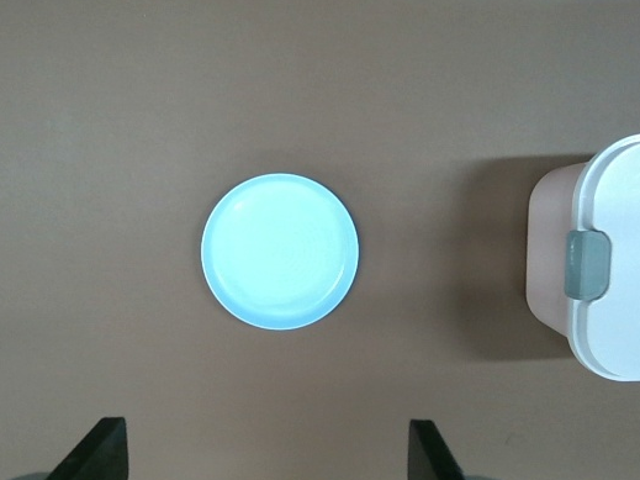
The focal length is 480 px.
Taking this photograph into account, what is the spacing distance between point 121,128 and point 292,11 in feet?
0.780

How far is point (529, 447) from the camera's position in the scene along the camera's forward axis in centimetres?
63.4

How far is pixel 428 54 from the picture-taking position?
0.573 meters

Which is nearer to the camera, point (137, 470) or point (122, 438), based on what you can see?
point (122, 438)

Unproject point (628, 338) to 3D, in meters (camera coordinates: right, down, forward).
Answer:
(0.295, 0.095, 0.464)

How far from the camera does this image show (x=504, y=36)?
579mm

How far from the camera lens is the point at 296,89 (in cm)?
56.2

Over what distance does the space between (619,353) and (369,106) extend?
0.367 metres

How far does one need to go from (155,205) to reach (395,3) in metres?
0.362

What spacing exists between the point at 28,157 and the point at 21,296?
16.7 centimetres

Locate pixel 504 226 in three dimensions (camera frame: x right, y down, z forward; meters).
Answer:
(0.227, -0.016, 0.601)

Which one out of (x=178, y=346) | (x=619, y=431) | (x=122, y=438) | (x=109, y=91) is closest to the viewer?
(x=122, y=438)

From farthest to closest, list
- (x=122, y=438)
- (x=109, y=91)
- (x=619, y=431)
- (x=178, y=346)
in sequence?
(x=619, y=431) → (x=178, y=346) → (x=109, y=91) → (x=122, y=438)

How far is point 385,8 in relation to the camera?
0.564m

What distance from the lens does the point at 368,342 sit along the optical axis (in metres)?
0.600

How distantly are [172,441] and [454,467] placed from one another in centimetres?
55.7

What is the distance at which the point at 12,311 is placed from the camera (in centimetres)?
55.6

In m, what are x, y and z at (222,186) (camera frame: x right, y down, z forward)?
(-0.116, -0.062, 0.565)

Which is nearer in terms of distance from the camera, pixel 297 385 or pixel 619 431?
pixel 297 385

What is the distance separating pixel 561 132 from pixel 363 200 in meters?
0.254

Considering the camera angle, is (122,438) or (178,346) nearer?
(122,438)

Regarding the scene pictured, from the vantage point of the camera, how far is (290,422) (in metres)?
0.601

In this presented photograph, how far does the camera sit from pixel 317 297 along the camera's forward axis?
58.0cm
